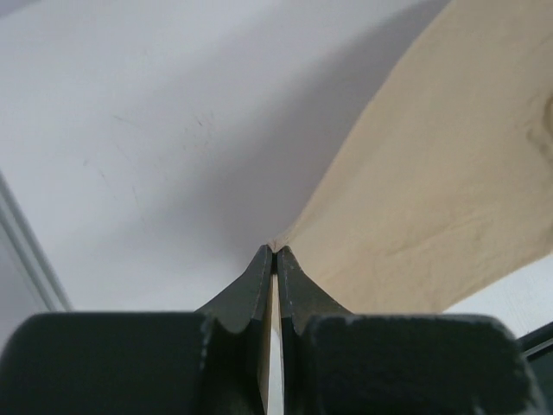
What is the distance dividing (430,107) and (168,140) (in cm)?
33.4

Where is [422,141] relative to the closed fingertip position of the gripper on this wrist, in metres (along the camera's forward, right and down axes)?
(0.241, 0.168, -0.100)

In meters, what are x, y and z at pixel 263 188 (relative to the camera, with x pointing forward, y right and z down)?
(0.465, -0.021, -0.034)

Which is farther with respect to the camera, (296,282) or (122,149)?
(122,149)

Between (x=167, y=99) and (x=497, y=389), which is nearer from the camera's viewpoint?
(x=497, y=389)

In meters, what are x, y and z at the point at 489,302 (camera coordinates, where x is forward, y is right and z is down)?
(0.483, 0.304, 0.128)

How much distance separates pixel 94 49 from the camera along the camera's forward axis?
0.452 meters

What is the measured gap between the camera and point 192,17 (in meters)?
0.455

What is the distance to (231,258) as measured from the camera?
1.536 ft

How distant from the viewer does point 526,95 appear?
0.390 metres

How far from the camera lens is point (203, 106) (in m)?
0.460

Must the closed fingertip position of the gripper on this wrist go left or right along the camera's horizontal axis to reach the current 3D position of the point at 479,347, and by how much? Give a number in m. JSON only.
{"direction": "right", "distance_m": 0.020}

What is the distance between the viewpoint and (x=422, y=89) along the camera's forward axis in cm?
39.9

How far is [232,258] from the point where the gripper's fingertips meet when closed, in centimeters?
32.8

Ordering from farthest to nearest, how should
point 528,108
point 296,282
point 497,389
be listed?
point 528,108
point 296,282
point 497,389

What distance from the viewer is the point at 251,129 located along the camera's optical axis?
46.2cm

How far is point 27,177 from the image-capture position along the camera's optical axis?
0.456 metres

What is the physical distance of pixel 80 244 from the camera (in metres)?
0.460

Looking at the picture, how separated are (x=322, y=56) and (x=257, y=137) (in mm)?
143

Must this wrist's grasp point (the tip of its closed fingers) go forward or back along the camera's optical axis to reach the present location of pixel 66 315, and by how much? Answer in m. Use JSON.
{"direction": "back", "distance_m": 0.116}

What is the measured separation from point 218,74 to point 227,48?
38mm

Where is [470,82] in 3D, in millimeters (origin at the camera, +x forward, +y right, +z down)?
(389, 223, -151)

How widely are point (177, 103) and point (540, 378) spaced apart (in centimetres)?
65.0

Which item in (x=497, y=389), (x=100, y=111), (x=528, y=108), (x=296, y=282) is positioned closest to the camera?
(x=497, y=389)

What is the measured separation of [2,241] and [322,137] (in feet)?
1.579

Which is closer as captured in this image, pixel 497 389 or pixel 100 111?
pixel 497 389

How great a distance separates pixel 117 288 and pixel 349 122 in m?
0.392
